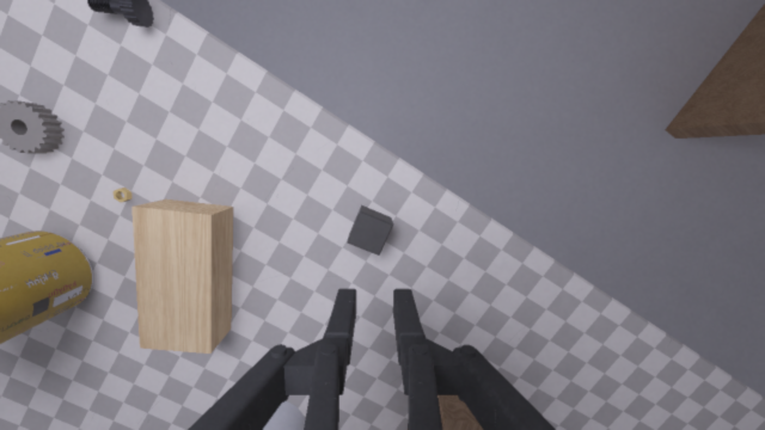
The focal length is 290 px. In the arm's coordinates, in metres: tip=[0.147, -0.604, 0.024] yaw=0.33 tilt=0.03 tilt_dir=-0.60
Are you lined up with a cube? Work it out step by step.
Cube: pixel (369, 231)
Where the gripper would land: (373, 249)
Error right in the image: about -0.003 m
Error up in the image: about 0.015 m
Image right, in the arm's axes = (cos(yaw), sin(yaw)) = (cos(0.33), sin(0.33)) = (0.946, 0.324)
Image up, in the arm's axes = (-sin(yaw), cos(yaw)) = (-0.324, 0.946)
Move = error right * image right + error up * image up = -0.003 * (0.946, 0.324) + 0.015 * (-0.324, 0.946) = (-0.008, 0.013) m
Target = tip + move = (0.147, -0.604) + (-0.008, 0.013) = (0.139, -0.591) m
Length of the move = sqrt((-0.008)^2 + 0.013^2) = 0.015 m
Lined up (within 0.02 m)? 0.015 < 0.02, so yes
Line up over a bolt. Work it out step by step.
Bolt: pixel (128, 7)
Where the gripper would land: (373, 249)
Error right in the image: about -0.154 m
Error up in the image: about 0.156 m
Image right, in the arm's axes = (cos(yaw), sin(yaw)) = (cos(0.33), sin(0.33)) = (0.946, 0.324)
Image up, in the arm's axes = (-sin(yaw), cos(yaw)) = (-0.324, 0.946)
Move = error right * image right + error up * image up = -0.154 * (0.946, 0.324) + 0.156 * (-0.324, 0.946) = (-0.196, 0.098) m
Target = tip + move = (0.147, -0.604) + (-0.196, 0.098) = (-0.049, -0.506) m
Length of the move = sqrt((-0.196)^2 + 0.098^2) = 0.219 m
Lined up already (within 0.02 m)? 0.219 >= 0.02, so no
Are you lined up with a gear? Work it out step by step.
Gear: pixel (29, 127)
Where the gripper would land: (373, 249)
Error right in the image: about -0.236 m
Error up in the image: about 0.084 m
Image right, in the arm's axes = (cos(yaw), sin(yaw)) = (cos(0.33), sin(0.33)) = (0.946, 0.324)
Image up, in the arm's axes = (-sin(yaw), cos(yaw)) = (-0.324, 0.946)
Move = error right * image right + error up * image up = -0.236 * (0.946, 0.324) + 0.084 * (-0.324, 0.946) = (-0.250, 0.003) m
Target = tip + move = (0.147, -0.604) + (-0.250, 0.003) = (-0.103, -0.601) m
Length of the move = sqrt((-0.250)^2 + 0.003^2) = 0.250 m
Lined up (within 0.02 m)? 0.250 >= 0.02, so no
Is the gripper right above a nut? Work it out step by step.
Nut: pixel (120, 197)
Where the gripper would land: (373, 249)
Error right in the image: about -0.192 m
Error up in the image: about 0.034 m
Image right, in the arm's axes = (cos(yaw), sin(yaw)) = (cos(0.33), sin(0.33)) = (0.946, 0.324)
Image up, in the arm's axes = (-sin(yaw), cos(yaw)) = (-0.324, 0.946)
Move = error right * image right + error up * image up = -0.192 * (0.946, 0.324) + 0.034 * (-0.324, 0.946) = (-0.193, -0.030) m
Target = tip + move = (0.147, -0.604) + (-0.193, -0.030) = (-0.046, -0.634) m
Length of the move = sqrt((-0.193)^2 + (-0.030)^2) = 0.195 m
Lined up (within 0.02 m)? 0.195 >= 0.02, so no
